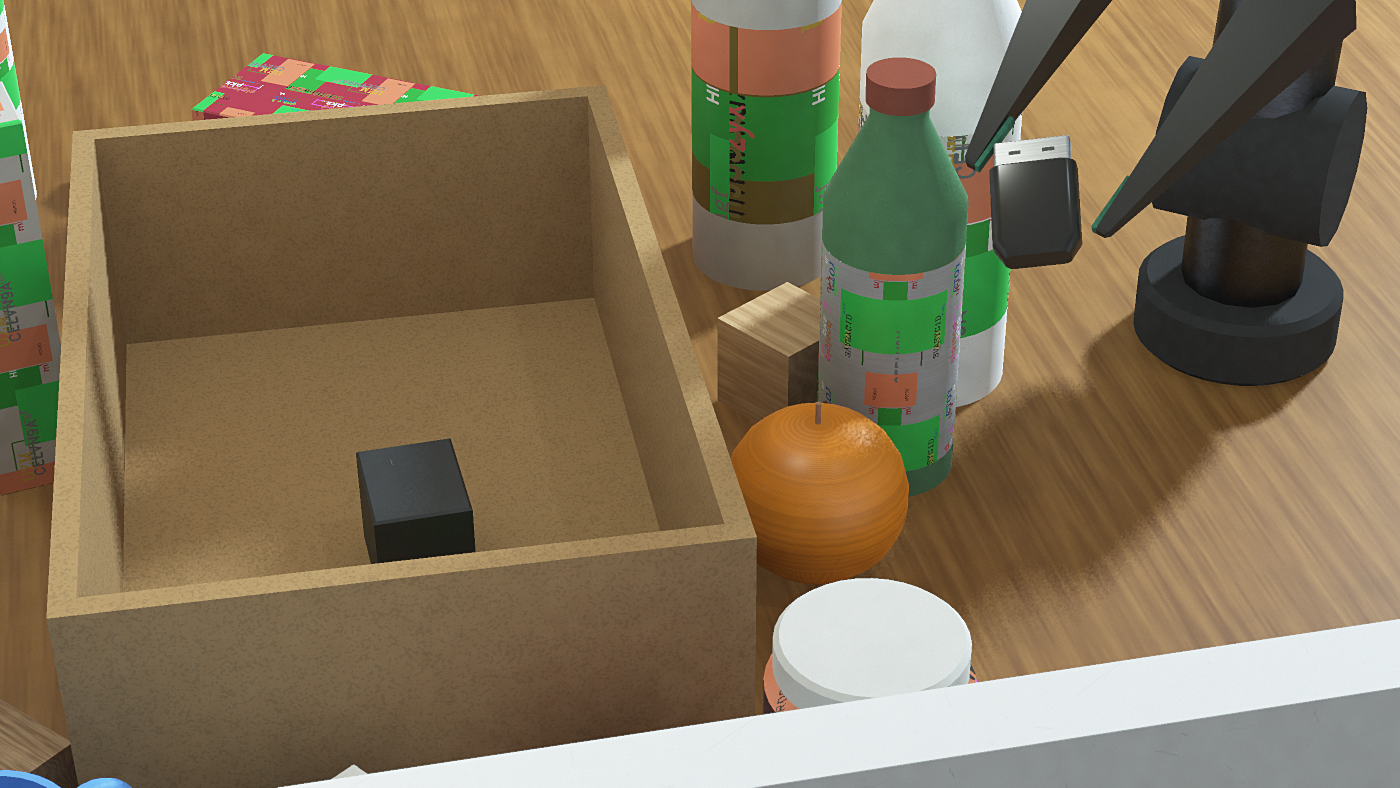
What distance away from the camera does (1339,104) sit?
1171mm

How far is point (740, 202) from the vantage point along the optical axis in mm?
1283

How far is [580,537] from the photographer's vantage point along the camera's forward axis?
1127 millimetres

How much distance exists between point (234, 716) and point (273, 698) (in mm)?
16

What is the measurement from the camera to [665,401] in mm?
1067

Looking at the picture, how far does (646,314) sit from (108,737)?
0.307 metres

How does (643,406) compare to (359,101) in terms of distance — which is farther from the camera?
(359,101)

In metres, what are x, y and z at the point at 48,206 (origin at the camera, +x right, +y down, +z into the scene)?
(-0.363, -0.104, 1.388)

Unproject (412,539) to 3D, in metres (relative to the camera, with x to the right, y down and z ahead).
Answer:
(-0.123, 0.062, 1.066)

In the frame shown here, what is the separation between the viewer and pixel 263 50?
5.086ft

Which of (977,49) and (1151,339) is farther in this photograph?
(1151,339)

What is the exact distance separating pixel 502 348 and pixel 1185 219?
39.0 cm

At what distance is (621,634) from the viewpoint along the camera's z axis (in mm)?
947

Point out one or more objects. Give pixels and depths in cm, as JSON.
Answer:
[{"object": "block", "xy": [769, 352], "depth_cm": 117.8}]

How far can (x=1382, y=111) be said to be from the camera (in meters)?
1.476

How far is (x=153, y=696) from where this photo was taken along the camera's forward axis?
923 mm

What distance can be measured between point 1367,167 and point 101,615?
2.682 ft

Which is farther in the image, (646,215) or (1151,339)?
(1151,339)
